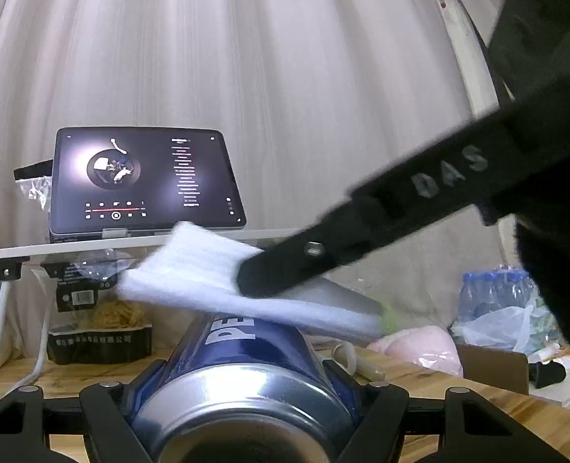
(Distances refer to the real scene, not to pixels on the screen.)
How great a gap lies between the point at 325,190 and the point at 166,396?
0.858m

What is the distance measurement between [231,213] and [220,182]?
0.060 m

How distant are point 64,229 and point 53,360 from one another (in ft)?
1.393

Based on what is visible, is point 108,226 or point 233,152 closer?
point 108,226

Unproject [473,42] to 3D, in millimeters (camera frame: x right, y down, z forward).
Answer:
(808, -815, 1277)

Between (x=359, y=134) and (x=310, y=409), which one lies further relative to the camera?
(x=359, y=134)

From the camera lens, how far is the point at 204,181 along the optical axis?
0.559 m

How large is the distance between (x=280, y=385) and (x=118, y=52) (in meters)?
0.966

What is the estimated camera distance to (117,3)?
81.0cm

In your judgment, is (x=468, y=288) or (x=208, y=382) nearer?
(x=208, y=382)

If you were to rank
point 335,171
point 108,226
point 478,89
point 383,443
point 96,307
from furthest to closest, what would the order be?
point 478,89 → point 335,171 → point 96,307 → point 108,226 → point 383,443

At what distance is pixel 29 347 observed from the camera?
674mm

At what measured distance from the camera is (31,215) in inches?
27.01

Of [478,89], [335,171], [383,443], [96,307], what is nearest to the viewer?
[383,443]

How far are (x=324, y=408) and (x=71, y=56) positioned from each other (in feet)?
3.285

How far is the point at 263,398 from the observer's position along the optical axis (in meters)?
0.083

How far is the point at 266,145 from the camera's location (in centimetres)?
88.7

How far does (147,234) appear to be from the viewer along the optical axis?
468mm

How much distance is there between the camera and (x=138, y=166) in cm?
52.3

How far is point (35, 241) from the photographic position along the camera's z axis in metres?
0.683

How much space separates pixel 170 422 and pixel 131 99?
0.878 m

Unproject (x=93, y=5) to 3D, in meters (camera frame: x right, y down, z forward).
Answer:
(-0.495, -0.649, 0.784)

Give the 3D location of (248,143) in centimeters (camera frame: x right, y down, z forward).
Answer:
(-8.4, -21.3, 87.3)
